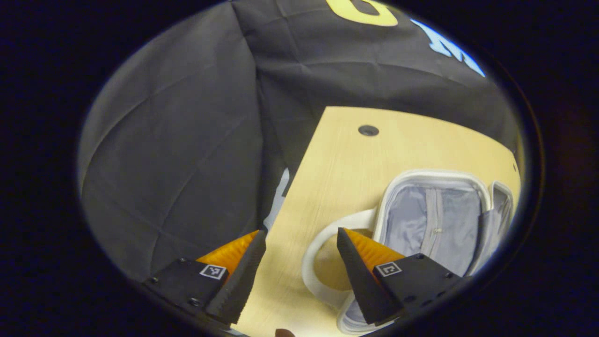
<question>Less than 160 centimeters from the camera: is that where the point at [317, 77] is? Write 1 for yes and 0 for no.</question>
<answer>1</answer>
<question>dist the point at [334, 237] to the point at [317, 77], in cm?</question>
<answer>It's about 81.0 centimeters.</answer>
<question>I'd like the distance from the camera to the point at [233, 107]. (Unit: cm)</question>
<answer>Roughly 62.0 centimeters from the viewpoint.</answer>
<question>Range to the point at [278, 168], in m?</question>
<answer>1.144 meters or so.</answer>
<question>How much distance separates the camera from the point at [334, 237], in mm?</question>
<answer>It's 232 millimeters away.</answer>
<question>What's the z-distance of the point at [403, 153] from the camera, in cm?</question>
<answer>Looks like 33.0 centimeters.</answer>
